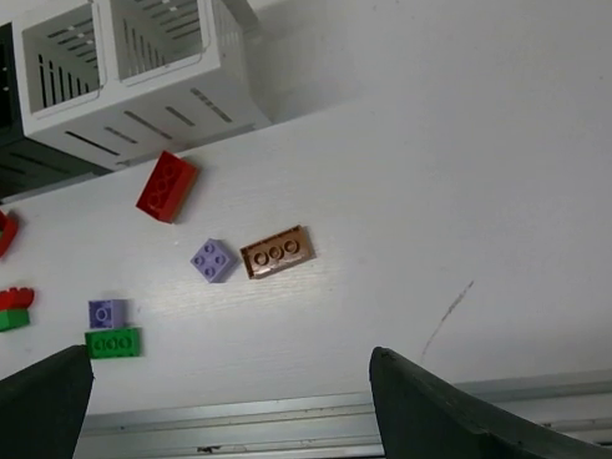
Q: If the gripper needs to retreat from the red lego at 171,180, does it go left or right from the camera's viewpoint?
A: Right
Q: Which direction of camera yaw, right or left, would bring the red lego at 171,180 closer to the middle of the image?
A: Left
